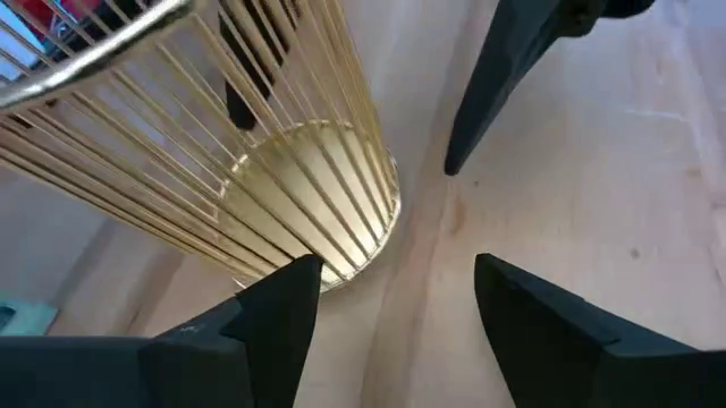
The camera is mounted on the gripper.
Prompt: Does the spot at pixel (454,133) sit beyond the 10in mark from the camera?
Response: nope

Prompt: What's the z-distance of the spot at pixel (275,321) from the camera? A rough figure will do. Use a full sentence.
Response: Measured from the camera, the spot at pixel (275,321) is 3in away.

Prompt: Depth of the spot at pixel (447,192) from the viewer? A rough figure will do. Use a full sentence.
Response: In this image, the depth of the spot at pixel (447,192) is roughly 6in.

Prompt: Where along the depth axis is the spot at pixel (448,253), counting from the camera? A rough figure will do. Tell me briefly.
Response: The depth at the spot at pixel (448,253) is 6in.

Prompt: Verify: the spot at pixel (406,239) has smaller depth from the camera than the spot at pixel (380,347).
Response: nope

Prompt: What's the distance between the spot at pixel (448,253) and the spot at pixel (454,133)? A rough figure will do. Use a full sentence.
Response: The actual distance between the spot at pixel (448,253) and the spot at pixel (454,133) is close to 2in.

Prompt: What depth would a depth sensor at the camera report for the spot at pixel (528,154)? A rough figure will do. Tell me briefly.
Response: The depth of the spot at pixel (528,154) is 6in.

